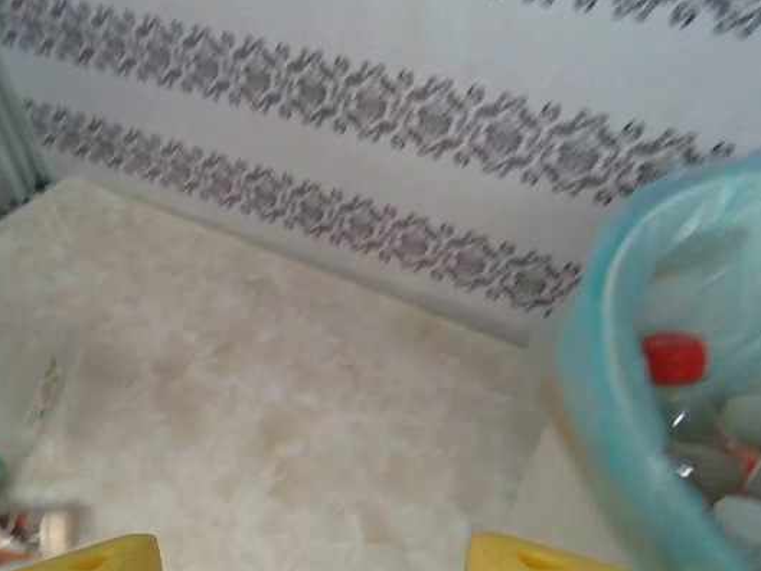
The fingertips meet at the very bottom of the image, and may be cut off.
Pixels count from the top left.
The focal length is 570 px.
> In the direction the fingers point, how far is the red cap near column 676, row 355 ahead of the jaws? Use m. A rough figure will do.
0.19
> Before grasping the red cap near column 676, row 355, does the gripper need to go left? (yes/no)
No
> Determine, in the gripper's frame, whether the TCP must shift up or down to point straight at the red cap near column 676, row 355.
down
